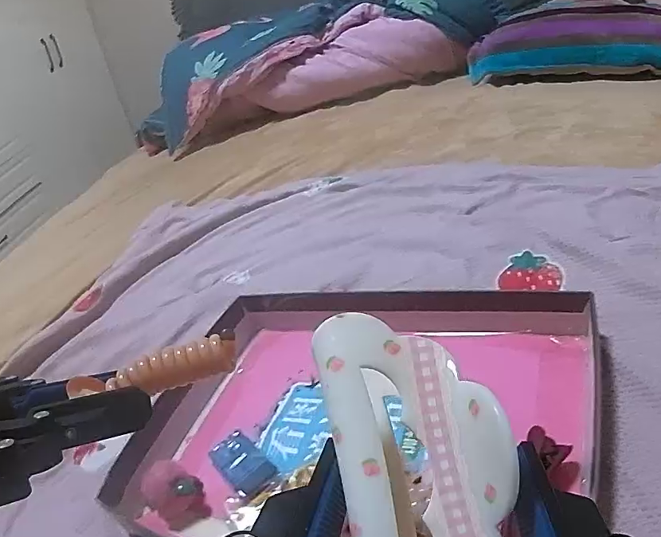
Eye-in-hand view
From where this photo was taken, how far away is the spot at pixel (180, 92) (cm)? Tell me briefly.
I'd estimate 135.2 cm.
how far away is the spot at pixel (41, 536) from the camera in this shot
(Unit: cm) Tell me briefly.
It's roughly 31.4 cm from the lens.
Is the separation between the spot at pixel (396, 231) and the camera under 30 cm? (Y/N)
N
